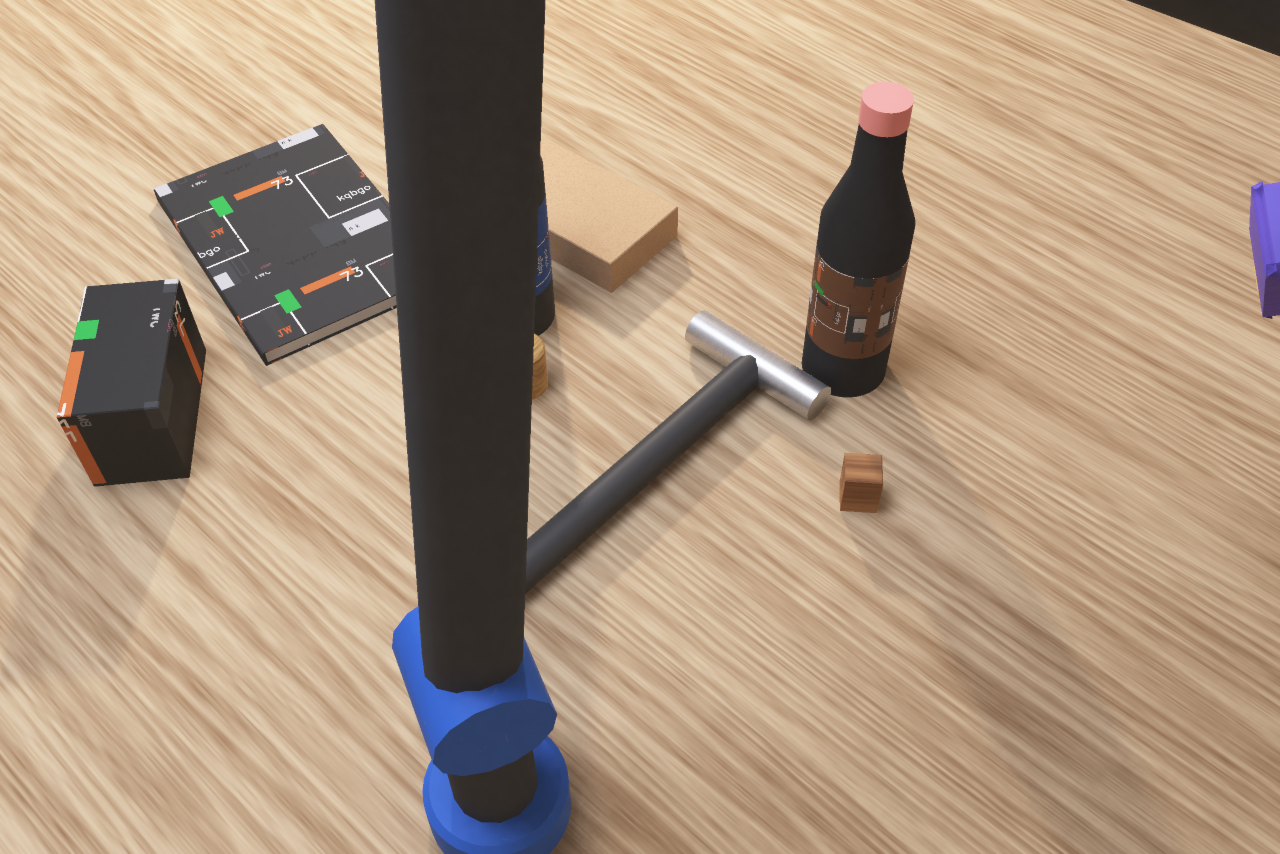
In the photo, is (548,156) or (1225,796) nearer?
(1225,796)

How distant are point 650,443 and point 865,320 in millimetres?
162

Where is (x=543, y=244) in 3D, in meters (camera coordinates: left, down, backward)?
(0.066, -0.126, -0.906)

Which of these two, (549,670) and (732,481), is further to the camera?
(732,481)

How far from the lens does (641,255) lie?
3.269ft

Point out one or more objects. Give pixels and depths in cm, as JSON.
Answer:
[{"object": "bottle", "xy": [862, 252], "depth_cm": 81.6}, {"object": "book", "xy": [289, 240], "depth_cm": 101.0}]

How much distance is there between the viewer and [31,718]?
76.8 centimetres

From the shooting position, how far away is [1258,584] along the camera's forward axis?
820 mm

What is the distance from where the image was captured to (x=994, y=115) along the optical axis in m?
1.122

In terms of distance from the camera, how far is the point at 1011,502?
86.2 cm

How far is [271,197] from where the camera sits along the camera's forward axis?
1042 millimetres

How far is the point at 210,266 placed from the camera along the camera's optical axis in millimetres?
992

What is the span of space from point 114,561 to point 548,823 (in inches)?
13.58

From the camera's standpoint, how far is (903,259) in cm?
83.4

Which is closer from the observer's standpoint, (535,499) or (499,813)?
(499,813)

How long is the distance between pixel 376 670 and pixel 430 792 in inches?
4.31

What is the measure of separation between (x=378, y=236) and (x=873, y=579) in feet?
1.519

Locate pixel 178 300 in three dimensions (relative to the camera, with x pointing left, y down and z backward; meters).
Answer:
(0.313, -0.086, -0.893)
